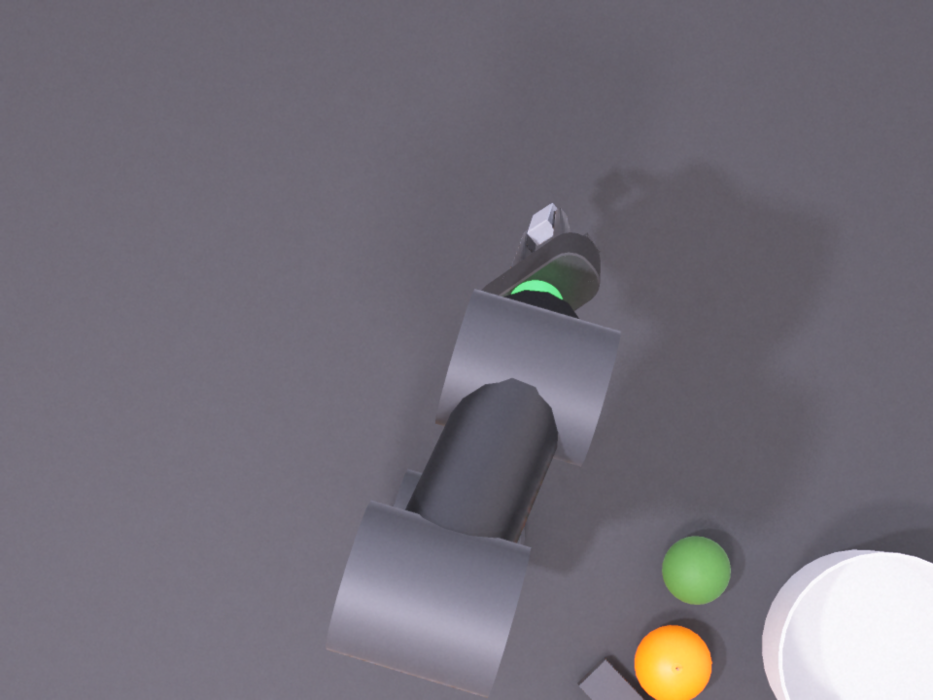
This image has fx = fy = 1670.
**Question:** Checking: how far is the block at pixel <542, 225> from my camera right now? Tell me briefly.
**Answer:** Depth: 149 centimeters.

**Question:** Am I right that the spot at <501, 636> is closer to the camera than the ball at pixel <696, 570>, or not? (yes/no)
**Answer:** yes

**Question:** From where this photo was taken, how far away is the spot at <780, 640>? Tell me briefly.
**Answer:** I'd say 155 centimeters.

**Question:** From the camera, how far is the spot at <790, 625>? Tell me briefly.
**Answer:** Its depth is about 166 centimeters.

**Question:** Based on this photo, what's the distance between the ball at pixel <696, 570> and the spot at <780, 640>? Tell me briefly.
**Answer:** About 11 centimeters, straight-line.

